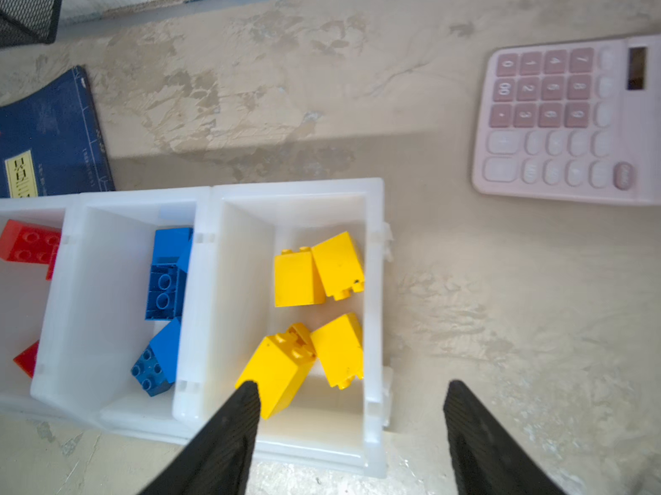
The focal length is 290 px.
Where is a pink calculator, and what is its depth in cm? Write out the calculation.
Position in the image: (611, 121)
Endpoints: (607, 39), (611, 203)
Apparent size = √((611 - 607)² + (203 - 39)²) = 164 px
Physical size ≈ 12.0 cm
Distance = focal length · physical size / apparent size = 290 · 12.0 / 164 = 21.2 cm
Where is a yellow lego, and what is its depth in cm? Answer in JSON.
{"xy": [338, 338], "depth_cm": 21.0}
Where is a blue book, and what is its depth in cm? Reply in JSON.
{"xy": [42, 132], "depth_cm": 35.0}
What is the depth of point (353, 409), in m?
0.229
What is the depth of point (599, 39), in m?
0.240
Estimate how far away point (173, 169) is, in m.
0.312
